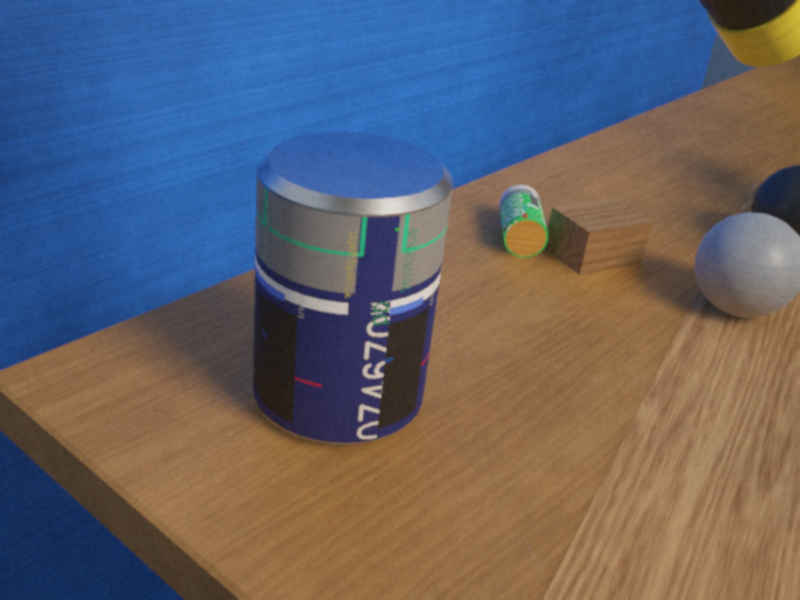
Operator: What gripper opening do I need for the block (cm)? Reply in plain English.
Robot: From the image, the width of the block is estimated at 6.0 centimeters.
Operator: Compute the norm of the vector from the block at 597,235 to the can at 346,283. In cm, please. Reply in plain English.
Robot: The actual distance between the block at 597,235 and the can at 346,283 is close to 22.9 centimeters.
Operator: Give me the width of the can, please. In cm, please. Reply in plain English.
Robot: The can is approximately 7.0 centimeters in width.
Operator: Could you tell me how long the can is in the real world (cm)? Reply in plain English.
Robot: Lengthwise, the can comes in at around 12.6 centimeters.
